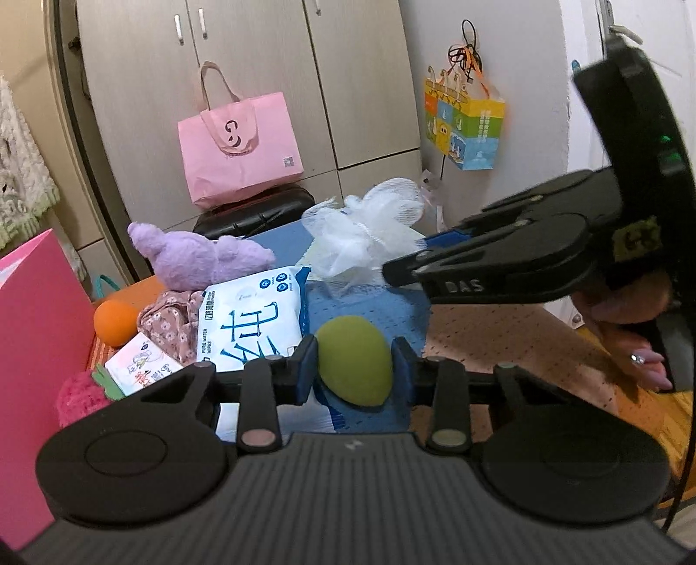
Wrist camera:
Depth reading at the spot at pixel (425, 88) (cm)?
about 82.1 cm
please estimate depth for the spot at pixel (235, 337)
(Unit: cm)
about 18.0 cm
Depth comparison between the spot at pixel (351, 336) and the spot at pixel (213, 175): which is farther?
the spot at pixel (213, 175)
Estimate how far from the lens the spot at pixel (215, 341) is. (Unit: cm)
about 17.9 cm
